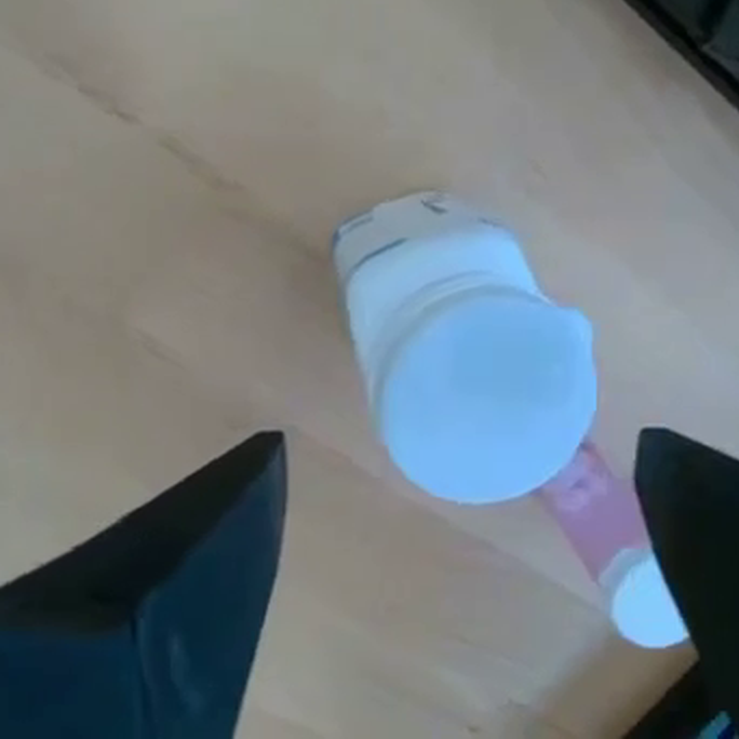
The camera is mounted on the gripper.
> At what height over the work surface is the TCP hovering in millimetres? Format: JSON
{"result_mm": 92}
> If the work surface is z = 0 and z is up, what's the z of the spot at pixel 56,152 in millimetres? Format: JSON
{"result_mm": 0}
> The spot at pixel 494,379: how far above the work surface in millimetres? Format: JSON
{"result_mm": 80}
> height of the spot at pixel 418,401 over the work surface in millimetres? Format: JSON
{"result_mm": 79}
